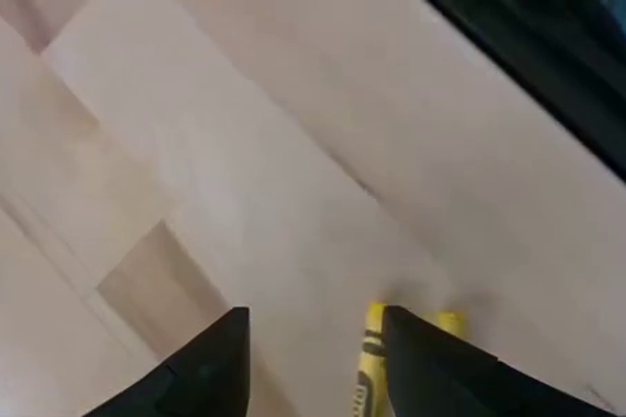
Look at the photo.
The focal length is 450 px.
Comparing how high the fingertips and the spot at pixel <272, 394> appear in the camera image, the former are higher.
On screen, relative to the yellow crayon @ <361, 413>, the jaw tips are higher.
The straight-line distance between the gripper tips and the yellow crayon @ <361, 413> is 3 cm.
